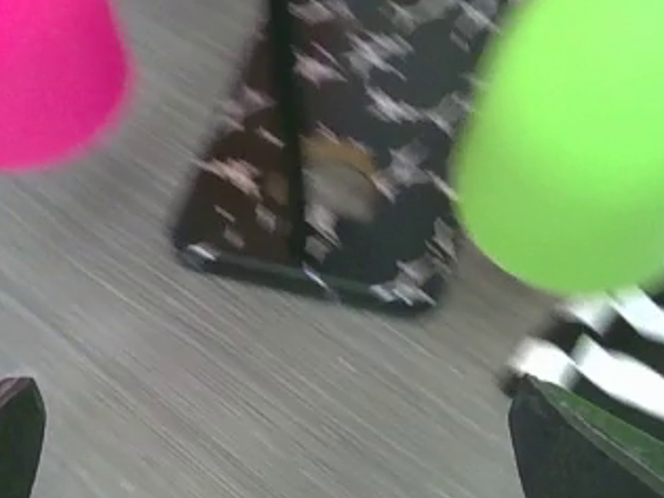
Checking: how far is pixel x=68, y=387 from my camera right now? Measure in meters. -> about 0.387 meters
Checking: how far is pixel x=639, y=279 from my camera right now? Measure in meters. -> about 0.257 meters
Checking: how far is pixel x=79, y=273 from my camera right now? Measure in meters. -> about 0.422 meters
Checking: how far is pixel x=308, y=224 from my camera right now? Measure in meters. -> about 0.403 meters
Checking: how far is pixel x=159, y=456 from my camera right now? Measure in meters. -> about 0.367 meters
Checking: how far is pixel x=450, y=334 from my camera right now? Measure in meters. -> about 0.399 meters
